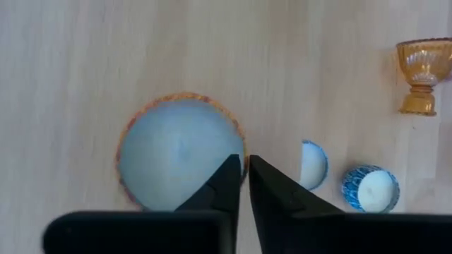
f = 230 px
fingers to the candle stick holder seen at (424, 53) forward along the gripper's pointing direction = 189 millimetres.
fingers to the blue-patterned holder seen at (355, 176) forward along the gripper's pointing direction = 150 millimetres.
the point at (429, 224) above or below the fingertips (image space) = Below.
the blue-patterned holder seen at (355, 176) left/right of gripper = Right.
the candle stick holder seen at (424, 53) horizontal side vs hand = Right.
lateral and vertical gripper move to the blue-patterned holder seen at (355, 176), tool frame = Right 152 millimetres; down 103 millimetres.
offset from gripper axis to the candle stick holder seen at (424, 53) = Right 227 millimetres; up 41 millimetres.
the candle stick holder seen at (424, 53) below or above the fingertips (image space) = Above.
